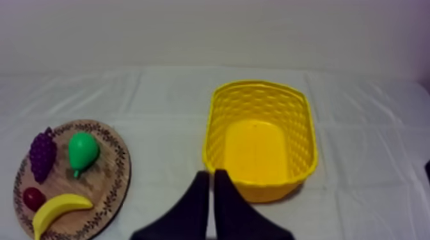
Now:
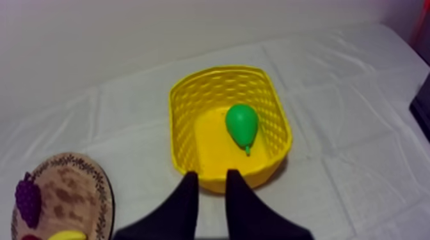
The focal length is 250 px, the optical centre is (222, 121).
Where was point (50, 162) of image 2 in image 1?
[75, 125]
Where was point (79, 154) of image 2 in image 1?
[106, 125]
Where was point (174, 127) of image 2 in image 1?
[210, 125]
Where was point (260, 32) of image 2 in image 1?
[306, 60]
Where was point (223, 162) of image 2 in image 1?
[246, 170]
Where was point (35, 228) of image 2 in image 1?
[41, 183]
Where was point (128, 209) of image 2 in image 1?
[142, 190]
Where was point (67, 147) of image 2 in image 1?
[95, 115]
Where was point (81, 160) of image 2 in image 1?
[107, 132]
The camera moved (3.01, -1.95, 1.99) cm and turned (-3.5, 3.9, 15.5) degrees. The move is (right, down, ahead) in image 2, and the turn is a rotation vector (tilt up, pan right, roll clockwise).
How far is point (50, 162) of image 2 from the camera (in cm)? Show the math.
Match in image 1: (75, 125)
Lens distortion: too large to triangulate
Estimated depth ≈ 48.4 cm
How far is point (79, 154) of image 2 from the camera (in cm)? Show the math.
Match in image 1: (106, 125)
Lens distortion: too large to triangulate
Estimated depth ≈ 48.4 cm
